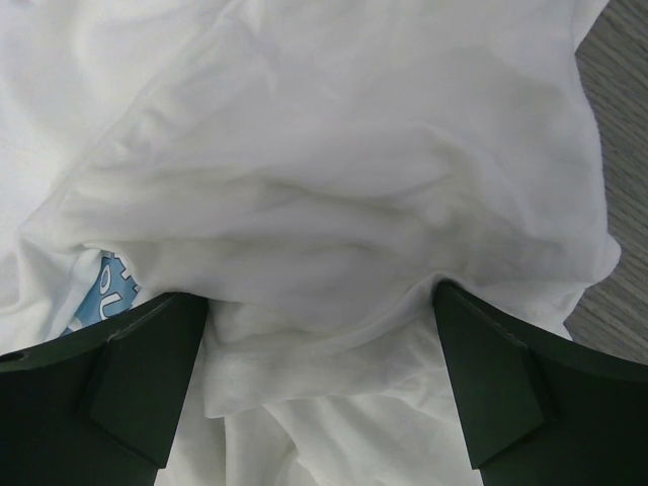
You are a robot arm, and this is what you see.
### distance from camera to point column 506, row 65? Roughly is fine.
approximately 12 centimeters

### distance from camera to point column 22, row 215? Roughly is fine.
approximately 13 centimeters

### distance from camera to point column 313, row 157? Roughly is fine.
approximately 12 centimeters

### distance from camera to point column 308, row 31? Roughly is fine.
approximately 12 centimeters

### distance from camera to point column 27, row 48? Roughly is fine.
approximately 12 centimeters

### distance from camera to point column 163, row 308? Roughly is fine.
approximately 11 centimeters

